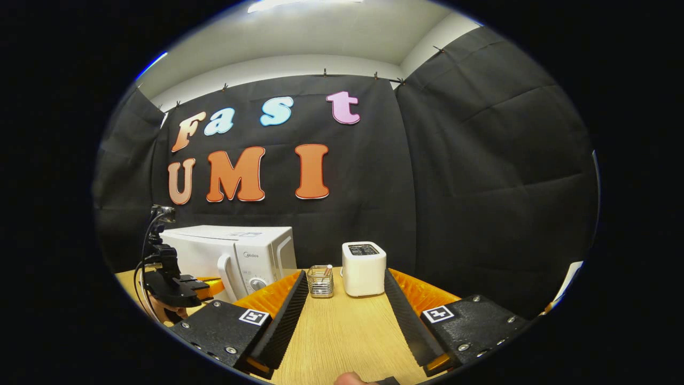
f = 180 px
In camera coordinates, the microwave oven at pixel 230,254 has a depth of 29cm.
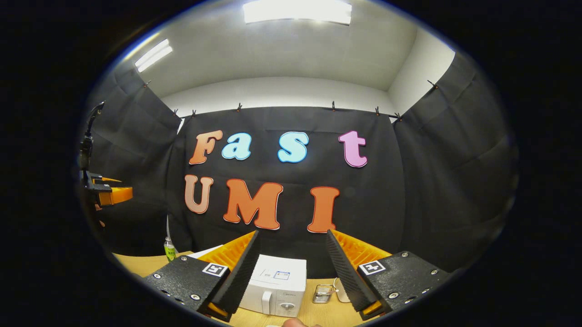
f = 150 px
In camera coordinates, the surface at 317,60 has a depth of 148cm.
